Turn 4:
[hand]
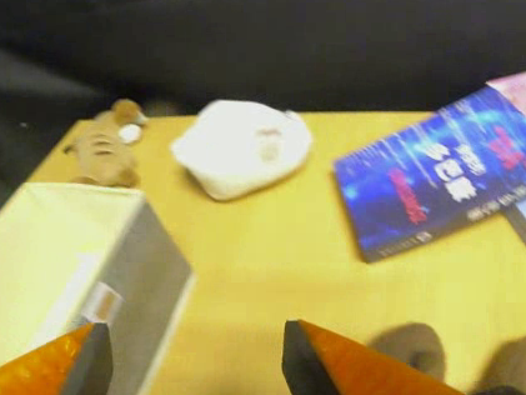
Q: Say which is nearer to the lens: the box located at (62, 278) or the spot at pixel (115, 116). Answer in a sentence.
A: Measured from the camera, the closer of the box located at (62, 278) and the spot at pixel (115, 116) is the box located at (62, 278).
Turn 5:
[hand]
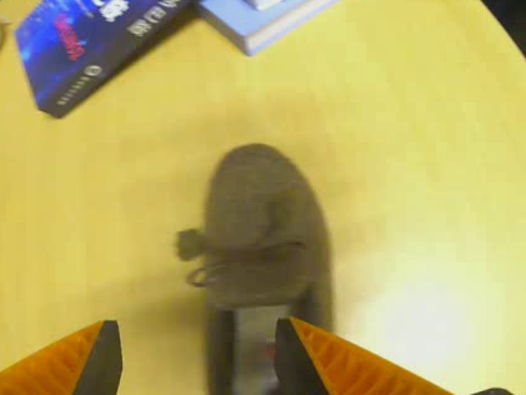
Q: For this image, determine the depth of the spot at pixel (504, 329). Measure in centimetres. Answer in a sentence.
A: In camera coordinates, the spot at pixel (504, 329) has a depth of 26.3 centimetres.
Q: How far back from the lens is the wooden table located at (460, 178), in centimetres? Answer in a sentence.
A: From where the picture was taken, the wooden table located at (460, 178) is about 30.8 centimetres away.
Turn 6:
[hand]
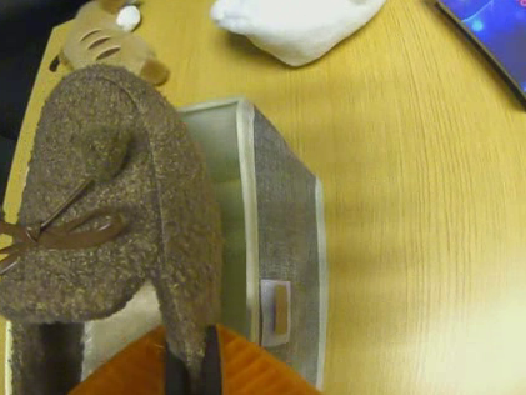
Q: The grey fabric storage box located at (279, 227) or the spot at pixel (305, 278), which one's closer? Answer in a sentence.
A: Measured from the camera, the closer of the spot at pixel (305, 278) and the grey fabric storage box located at (279, 227) is the grey fabric storage box located at (279, 227).
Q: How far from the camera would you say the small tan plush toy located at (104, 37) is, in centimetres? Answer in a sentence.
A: The photo places the small tan plush toy located at (104, 37) at a depth of 47.9 centimetres.
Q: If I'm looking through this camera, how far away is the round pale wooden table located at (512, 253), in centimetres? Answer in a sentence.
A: The round pale wooden table located at (512, 253) appears at a camera distance of 30.2 centimetres.
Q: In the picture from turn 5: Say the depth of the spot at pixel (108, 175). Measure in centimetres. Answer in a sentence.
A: The z-distance from the camera to the spot at pixel (108, 175) is 36.1 centimetres.
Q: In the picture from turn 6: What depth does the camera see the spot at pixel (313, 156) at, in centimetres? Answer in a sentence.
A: The spot at pixel (313, 156) lies at roughly 39.7 centimetres from the camera.
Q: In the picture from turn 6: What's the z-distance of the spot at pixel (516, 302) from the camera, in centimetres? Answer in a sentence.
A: Along the camera's viewing axis, the spot at pixel (516, 302) is 28.9 centimetres out.
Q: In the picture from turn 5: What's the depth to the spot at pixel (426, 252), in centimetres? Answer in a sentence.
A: The spot at pixel (426, 252) is at a depth of 29.5 centimetres.
